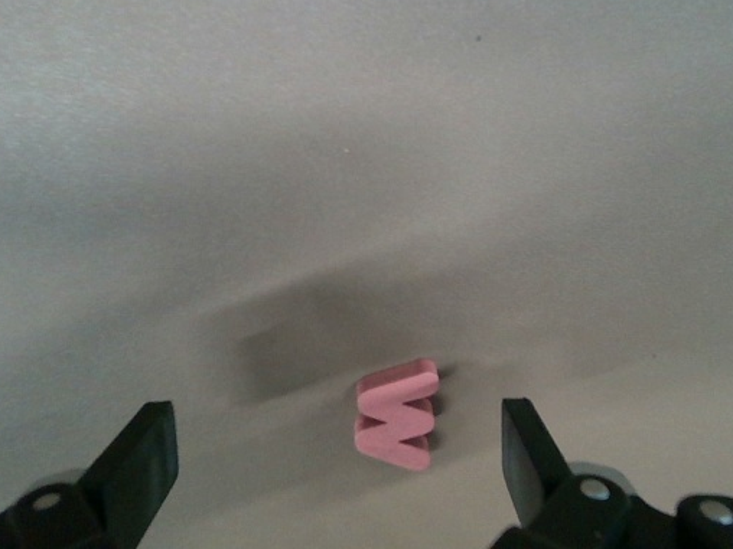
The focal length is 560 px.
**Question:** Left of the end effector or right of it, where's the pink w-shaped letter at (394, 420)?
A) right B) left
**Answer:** A

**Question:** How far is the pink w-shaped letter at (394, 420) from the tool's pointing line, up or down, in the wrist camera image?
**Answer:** Down by 0.6cm.

